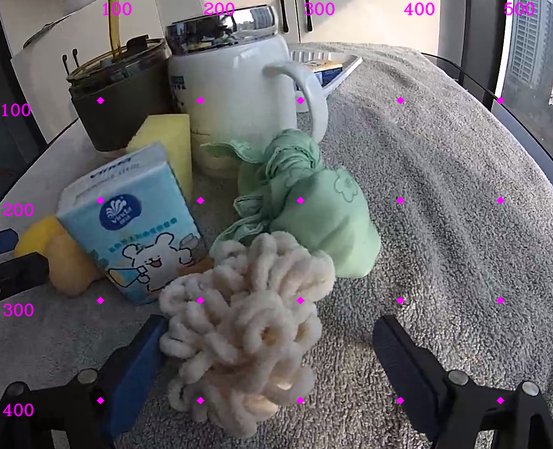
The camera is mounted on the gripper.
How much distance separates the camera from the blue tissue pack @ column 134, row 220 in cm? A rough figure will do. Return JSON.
{"result_cm": 11}
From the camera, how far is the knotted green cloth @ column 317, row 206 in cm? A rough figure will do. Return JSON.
{"result_cm": 11}
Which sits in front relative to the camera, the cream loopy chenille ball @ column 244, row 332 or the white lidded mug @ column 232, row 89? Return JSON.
{"result": "cream loopy chenille ball"}
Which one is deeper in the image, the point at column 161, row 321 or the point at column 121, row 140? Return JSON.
{"result": "point at column 121, row 140"}
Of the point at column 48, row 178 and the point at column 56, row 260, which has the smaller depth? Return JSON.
{"result": "point at column 56, row 260"}
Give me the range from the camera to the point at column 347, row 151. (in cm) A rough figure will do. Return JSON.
{"result_cm": 22}
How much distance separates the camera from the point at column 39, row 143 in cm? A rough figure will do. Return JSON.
{"result_cm": 95}
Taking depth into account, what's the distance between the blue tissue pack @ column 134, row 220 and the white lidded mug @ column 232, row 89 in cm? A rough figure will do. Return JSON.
{"result_cm": 10}
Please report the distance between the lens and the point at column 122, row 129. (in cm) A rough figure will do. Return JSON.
{"result_cm": 18}
